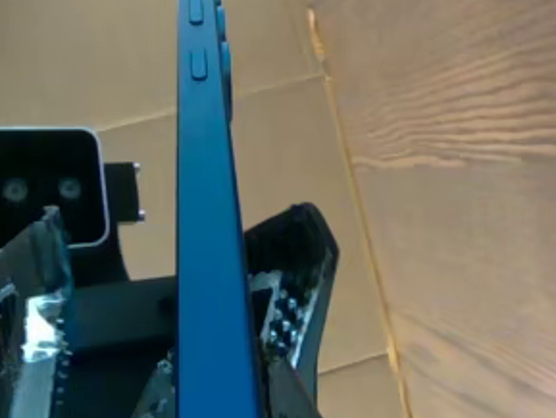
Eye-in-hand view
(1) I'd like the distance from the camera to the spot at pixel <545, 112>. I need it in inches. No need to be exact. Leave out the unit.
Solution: 17
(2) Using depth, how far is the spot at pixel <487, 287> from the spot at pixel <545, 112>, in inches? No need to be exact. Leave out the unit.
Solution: 8
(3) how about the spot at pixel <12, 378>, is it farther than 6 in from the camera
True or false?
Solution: False.
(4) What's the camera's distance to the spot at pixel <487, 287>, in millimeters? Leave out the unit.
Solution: 569
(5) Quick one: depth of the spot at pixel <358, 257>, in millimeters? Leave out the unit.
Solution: 850
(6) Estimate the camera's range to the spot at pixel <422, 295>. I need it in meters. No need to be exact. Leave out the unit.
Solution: 0.72
